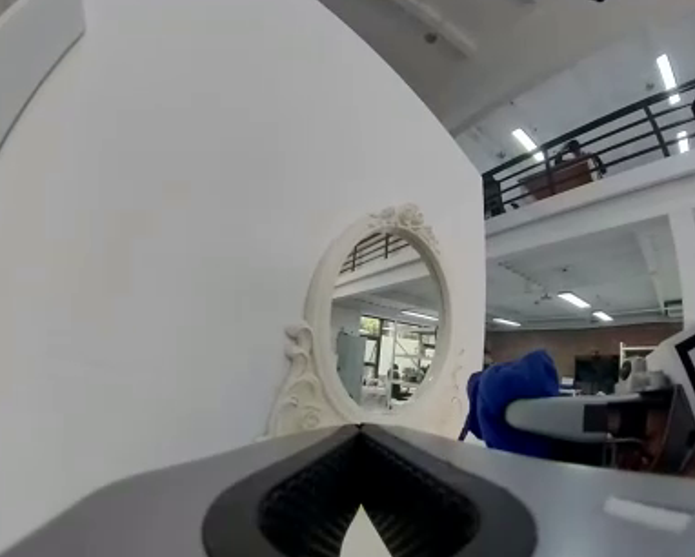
From the camera, how far is the spot at [515, 384] in centimetres? Digits only. -> 17.2
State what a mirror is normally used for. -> A mirror is normally used for looking at one's reflection.
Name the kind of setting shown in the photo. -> An indoor office or workshop with an upper level
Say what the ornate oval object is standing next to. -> The ornate oval mirror is next to a plain white wall panel.
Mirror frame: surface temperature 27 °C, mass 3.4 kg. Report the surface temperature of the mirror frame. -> The surface temperature of the mirror frame is 27 °C.
is the spot at [553, 390] nearer to camera compared to the spot at [455, 82]
Return a boolean. -> true
